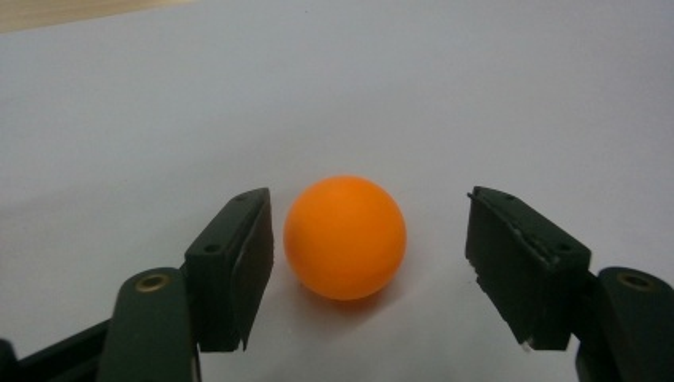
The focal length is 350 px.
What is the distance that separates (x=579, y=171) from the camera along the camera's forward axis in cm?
16.6

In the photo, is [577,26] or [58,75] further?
[577,26]

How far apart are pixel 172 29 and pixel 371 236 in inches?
7.14

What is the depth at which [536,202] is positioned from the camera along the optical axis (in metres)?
0.153

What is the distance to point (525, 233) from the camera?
0.072 meters

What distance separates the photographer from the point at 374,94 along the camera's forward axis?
0.604 ft

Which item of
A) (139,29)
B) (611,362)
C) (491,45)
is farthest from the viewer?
(491,45)

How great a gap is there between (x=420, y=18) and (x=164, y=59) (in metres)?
0.163

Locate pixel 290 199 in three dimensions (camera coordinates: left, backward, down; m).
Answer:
(0.020, -0.144, 0.004)

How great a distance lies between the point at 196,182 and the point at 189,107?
4.6cm

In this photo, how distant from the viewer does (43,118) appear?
0.156 m

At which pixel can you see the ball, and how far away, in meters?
[344, 237], 0.099 meters

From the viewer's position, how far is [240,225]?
7.8cm

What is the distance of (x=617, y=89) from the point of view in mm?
206

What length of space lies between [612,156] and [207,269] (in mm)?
199

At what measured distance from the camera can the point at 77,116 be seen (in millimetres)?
158

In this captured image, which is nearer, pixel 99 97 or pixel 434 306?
pixel 434 306

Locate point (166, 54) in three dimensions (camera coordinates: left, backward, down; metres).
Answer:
(0.094, -0.187, -0.075)
